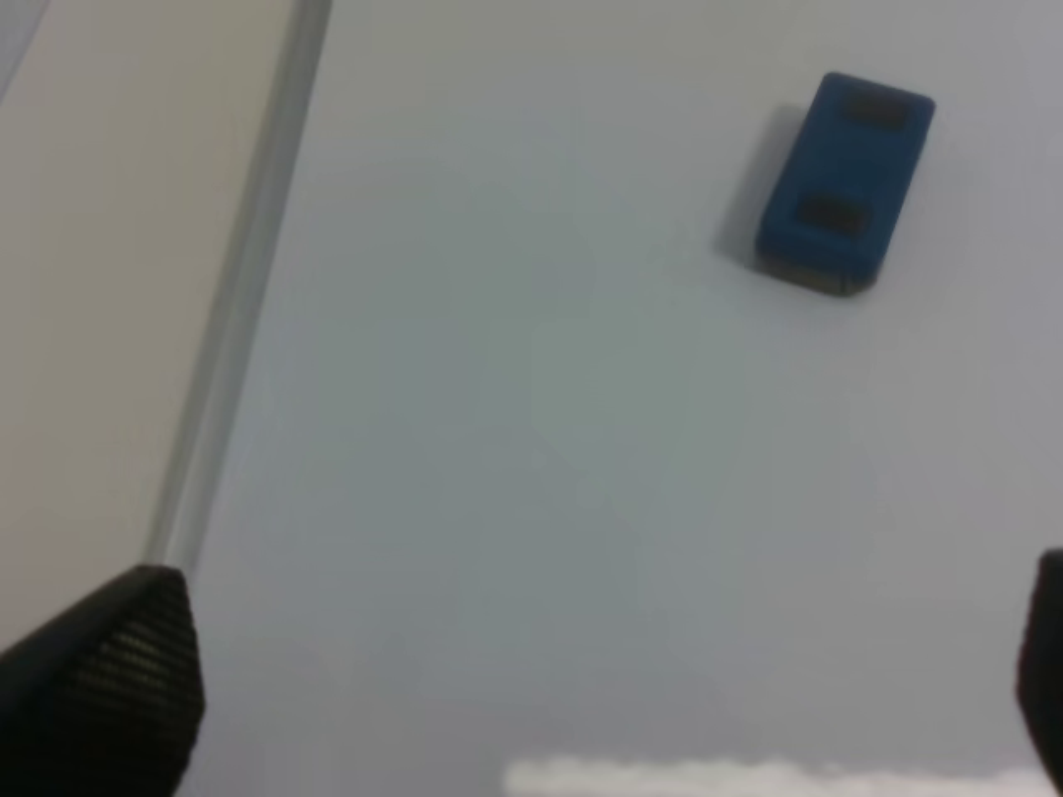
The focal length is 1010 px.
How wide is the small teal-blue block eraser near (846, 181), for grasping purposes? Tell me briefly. 5.3 centimetres wide.
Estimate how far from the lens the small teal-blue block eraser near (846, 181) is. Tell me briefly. Estimated at 44.7 centimetres.
